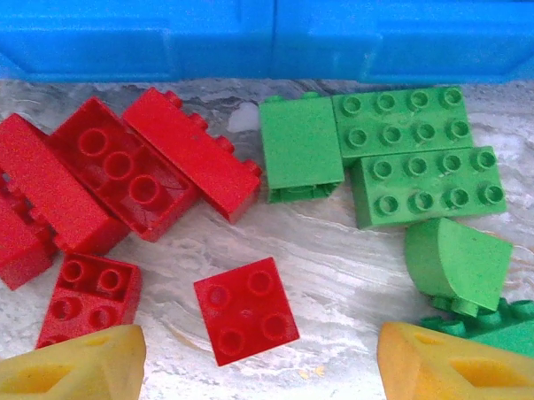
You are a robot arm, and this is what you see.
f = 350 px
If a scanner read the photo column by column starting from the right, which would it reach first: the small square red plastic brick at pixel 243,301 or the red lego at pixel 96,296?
the small square red plastic brick
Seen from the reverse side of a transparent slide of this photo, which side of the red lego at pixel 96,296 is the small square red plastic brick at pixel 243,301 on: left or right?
left
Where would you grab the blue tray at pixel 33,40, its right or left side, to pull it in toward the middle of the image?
right
